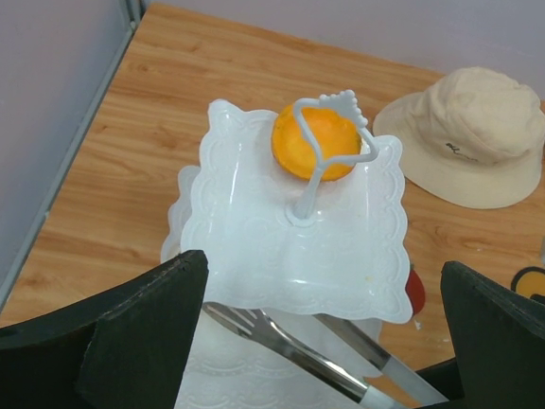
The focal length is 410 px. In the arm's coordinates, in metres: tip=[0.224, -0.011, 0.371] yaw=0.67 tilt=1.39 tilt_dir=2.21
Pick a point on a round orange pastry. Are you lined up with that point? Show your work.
Round orange pastry: pixel (336, 134)
Spot straight below the gripper: (262, 384)
Error right in the image: about 0.020 m
Error up in the image: about 0.127 m
Image right, in the arm's axes = (cos(yaw), sin(yaw)) = (cos(0.67), sin(0.67)) = (0.784, 0.621)
Image up, in the arm's axes = (-sin(yaw), cos(yaw)) = (-0.621, 0.784)
Move = error right * image right + error up * image up = 0.020 * (0.784, 0.621) + 0.127 * (-0.621, 0.784) = (-0.063, 0.112) m
New position = tip + move = (0.224, -0.011) + (-0.063, 0.112) = (0.161, 0.101) m
Distance to move = sqrt((-0.063)^2 + 0.112^2) = 0.129 m
Lined up (within 0.02 m)? 0.129 >= 0.02, so no
